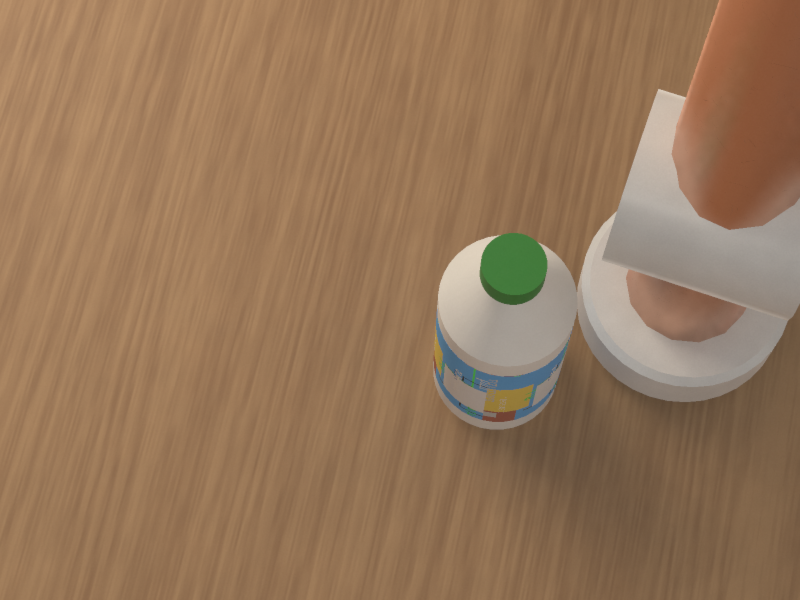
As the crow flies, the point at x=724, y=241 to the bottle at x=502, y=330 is 0.11 m.
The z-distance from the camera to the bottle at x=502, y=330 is 0.83 m.
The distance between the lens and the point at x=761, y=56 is 0.70 m.
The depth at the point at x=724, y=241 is 0.80 m.
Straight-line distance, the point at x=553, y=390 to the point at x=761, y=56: 0.29 m.
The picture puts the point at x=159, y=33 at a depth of 1.03 m.
